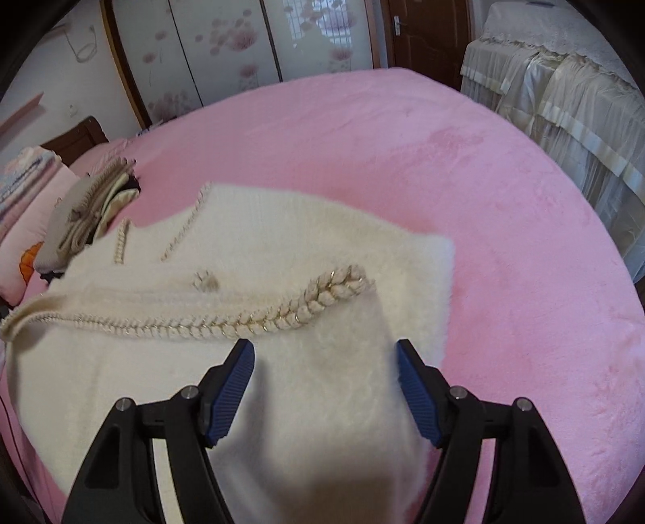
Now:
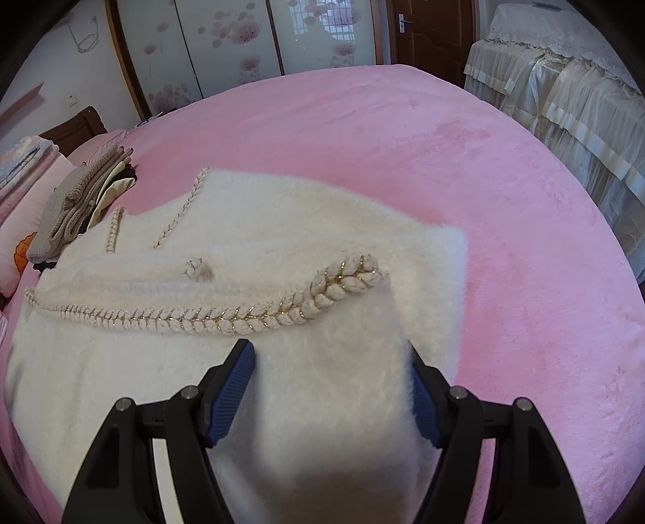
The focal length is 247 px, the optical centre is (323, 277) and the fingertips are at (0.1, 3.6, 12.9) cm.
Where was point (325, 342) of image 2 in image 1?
[318, 345]
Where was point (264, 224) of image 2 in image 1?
[265, 238]
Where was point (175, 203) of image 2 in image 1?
[180, 216]
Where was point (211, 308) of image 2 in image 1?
[216, 315]
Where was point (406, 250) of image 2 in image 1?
[396, 258]
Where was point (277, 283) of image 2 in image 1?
[277, 292]
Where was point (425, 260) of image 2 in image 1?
[414, 267]
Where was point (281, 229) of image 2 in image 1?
[281, 243]
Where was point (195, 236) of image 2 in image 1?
[201, 248]
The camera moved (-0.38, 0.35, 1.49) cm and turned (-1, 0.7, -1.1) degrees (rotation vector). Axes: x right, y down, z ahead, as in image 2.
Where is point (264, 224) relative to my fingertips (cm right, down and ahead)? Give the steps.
Same point in image 1: (265, 238)
Lens distortion: small
Without the rotation = (265, 238) rotated by (1, -0.7, 1.1) degrees = (262, 232)
Disparity in y = 232 - 224 = 8 px, too small to triangulate
Depth by eye ≈ 18.7 cm
Right of the camera ≈ -4.6 cm
Down from the camera ≈ -4.2 cm
From the fingertips = (right, down, depth) - fingertips = (-4.6, -4.2, 18.7) - (0.1, 3.6, 12.9) = (-4.7, -7.8, 5.8) cm
Between the fingers? no
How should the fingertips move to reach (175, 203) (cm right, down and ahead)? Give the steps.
Same point in image 1: (180, 216)
Lens distortion: too large to triangulate
Depth by eye ≈ 24.0 cm
Right of the camera ≈ -17.2 cm
Down from the camera ≈ -8.6 cm
From the fingertips = (right, down, depth) - fingertips = (-17.2, -8.6, 24.0) - (0.1, 3.6, 12.9) = (-17.3, -12.2, 11.1) cm
Between the fingers? no
